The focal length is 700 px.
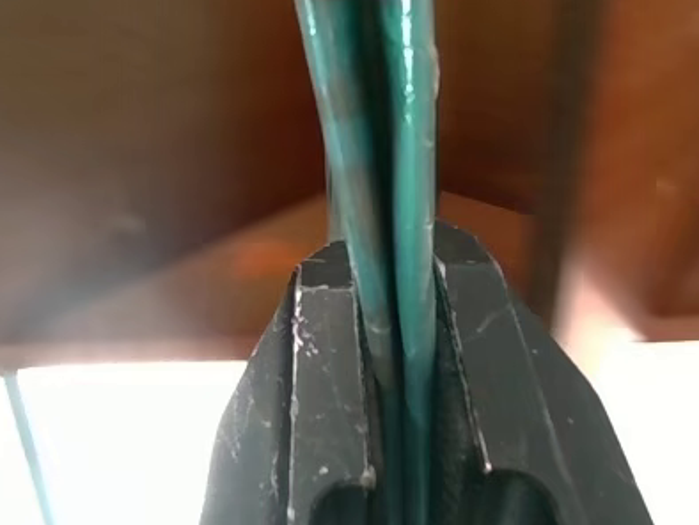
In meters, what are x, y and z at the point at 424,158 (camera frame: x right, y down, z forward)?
(0.007, -0.010, 0.066)

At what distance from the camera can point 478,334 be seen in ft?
0.232

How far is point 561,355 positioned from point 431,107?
0.028m

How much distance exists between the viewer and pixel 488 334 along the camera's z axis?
0.071m

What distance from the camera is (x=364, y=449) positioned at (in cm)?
6.2

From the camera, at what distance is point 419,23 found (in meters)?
0.064

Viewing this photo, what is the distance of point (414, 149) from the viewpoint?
6.6 cm

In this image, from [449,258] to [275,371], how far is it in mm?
25

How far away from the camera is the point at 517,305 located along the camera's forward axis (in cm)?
7.5

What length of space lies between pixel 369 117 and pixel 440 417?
30 millimetres

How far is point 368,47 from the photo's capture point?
0.066m

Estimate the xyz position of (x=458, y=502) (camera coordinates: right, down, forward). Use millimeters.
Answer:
(10, 22, 65)

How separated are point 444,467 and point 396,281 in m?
0.018

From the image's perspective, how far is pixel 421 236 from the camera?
0.225 feet

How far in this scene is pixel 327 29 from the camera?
6.5 cm

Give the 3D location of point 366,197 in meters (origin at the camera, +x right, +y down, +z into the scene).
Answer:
(0.002, -0.006, 0.069)

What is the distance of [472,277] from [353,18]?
0.101 feet
